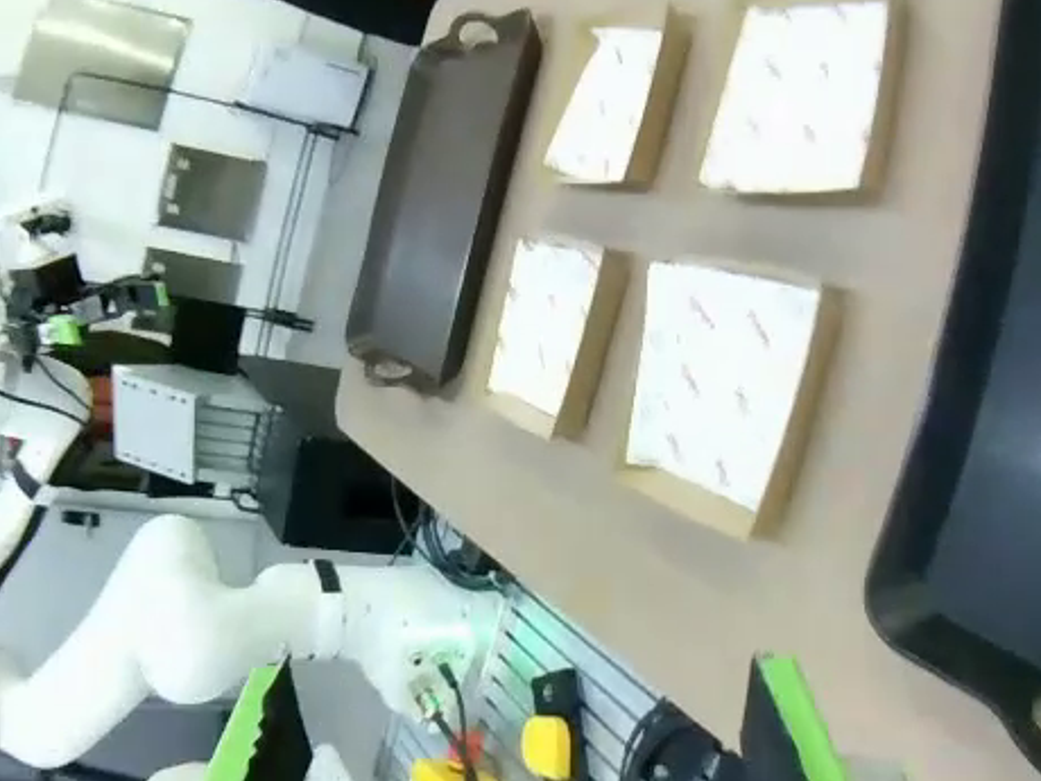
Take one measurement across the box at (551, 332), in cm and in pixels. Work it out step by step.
True size ≈ 14.7 cm
Opposite edges: (525, 427), (578, 242)
Size in pixels = sqrt((578 - 525)^2 + (427 - 242)^2) = 192 px
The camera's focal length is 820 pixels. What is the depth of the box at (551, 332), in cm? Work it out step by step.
Distance = focal length * true size / size in pixels = 820 * 14.7 / 192 = 62.8 cm
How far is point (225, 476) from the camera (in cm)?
195.4
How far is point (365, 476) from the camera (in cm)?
170.5
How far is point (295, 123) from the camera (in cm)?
386.5
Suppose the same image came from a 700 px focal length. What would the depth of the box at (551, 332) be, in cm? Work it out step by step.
Distance = focal length * true size / size in pixels = 700 * 14.7 / 192 = 53.6 cm
